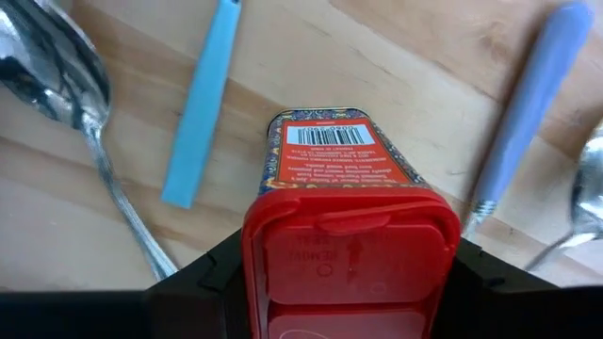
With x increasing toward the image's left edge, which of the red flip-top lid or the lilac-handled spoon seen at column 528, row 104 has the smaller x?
The lilac-handled spoon
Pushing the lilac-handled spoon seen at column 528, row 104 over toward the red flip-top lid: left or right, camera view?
Left
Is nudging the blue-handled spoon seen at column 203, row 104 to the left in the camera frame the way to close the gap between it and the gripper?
No
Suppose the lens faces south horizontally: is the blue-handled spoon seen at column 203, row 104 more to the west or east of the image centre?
East
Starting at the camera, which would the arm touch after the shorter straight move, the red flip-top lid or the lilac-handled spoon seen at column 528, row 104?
The red flip-top lid
